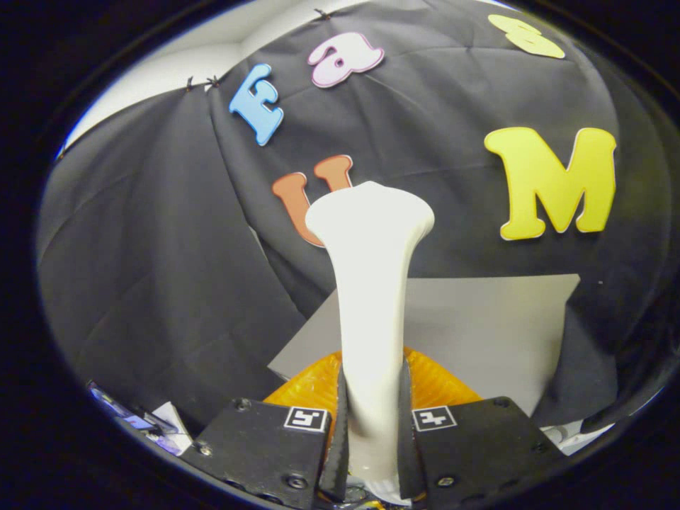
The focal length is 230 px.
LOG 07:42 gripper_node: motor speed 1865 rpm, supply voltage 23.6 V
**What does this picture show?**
A gripper holds a smooth white object with a flared top in front of a black cloth decorated with colourful letters.

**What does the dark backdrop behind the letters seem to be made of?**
Black fabric

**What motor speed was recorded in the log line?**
The recorded motor speed was 1865 rpm.

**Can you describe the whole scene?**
A wide-angle camera looks past two dark gripper jaws that hold a smooth white object upright. Behind it are a flat grey surface and a black cloth backdrop with large letters in blue, pink, orange and yellow. The edges of the view fade into a dark rounded border.

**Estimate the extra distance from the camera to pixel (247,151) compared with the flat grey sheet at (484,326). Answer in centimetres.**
38.3 centimetres.

